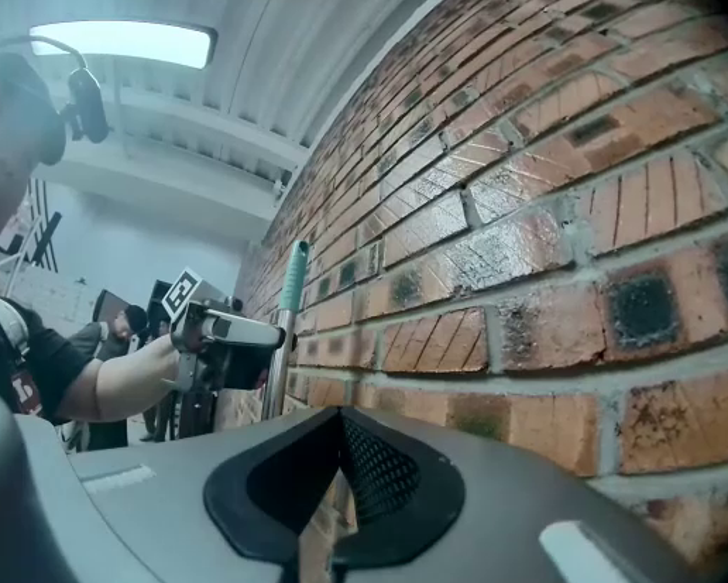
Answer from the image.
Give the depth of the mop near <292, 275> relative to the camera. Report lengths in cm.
about 24.8 centimetres
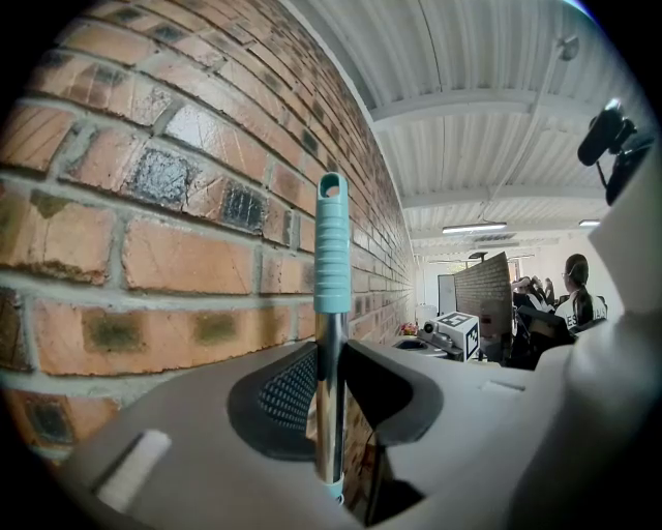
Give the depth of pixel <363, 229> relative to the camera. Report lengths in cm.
about 44.1 centimetres
